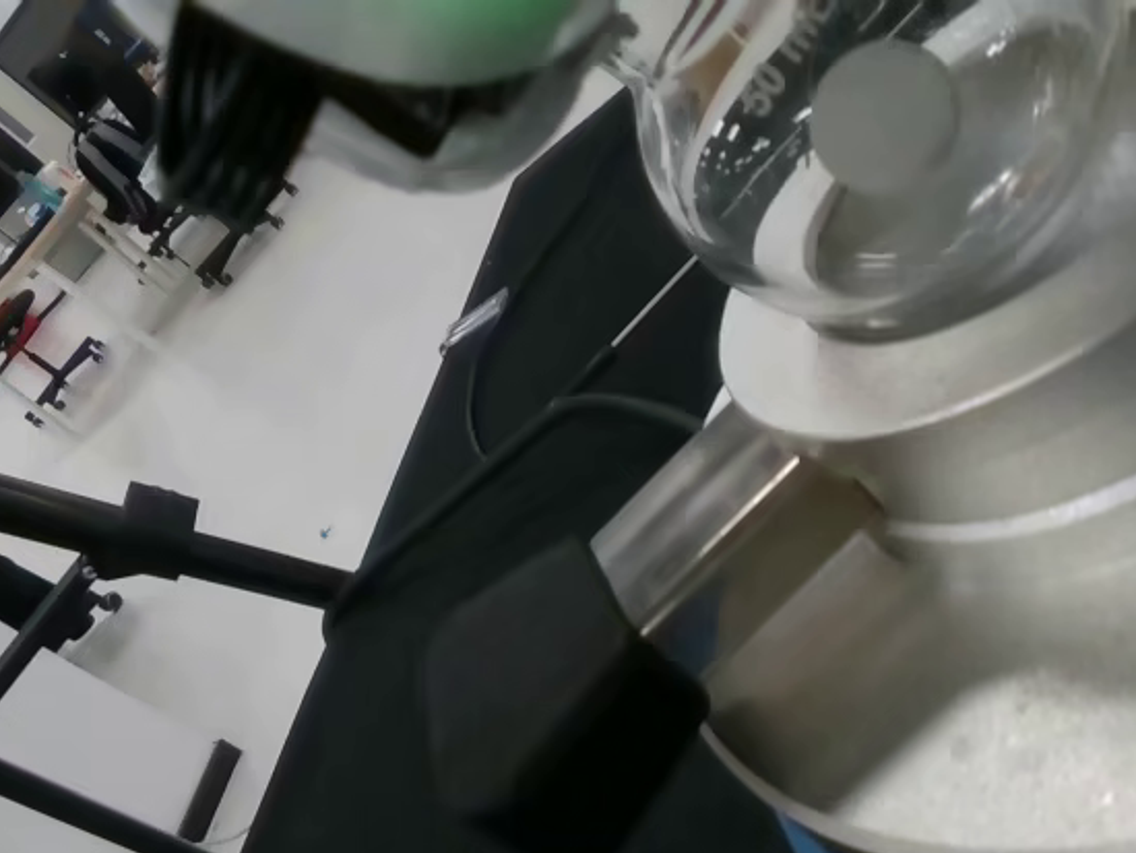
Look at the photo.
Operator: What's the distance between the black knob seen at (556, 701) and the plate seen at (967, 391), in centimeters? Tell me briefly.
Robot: Straight line: 5.8 cm.
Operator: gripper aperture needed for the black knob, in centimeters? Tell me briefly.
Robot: About 3.0 cm across.
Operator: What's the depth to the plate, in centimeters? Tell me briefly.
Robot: Roughly 12.2 cm.
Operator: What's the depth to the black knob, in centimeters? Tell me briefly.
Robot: I'd estimate 14.7 cm.
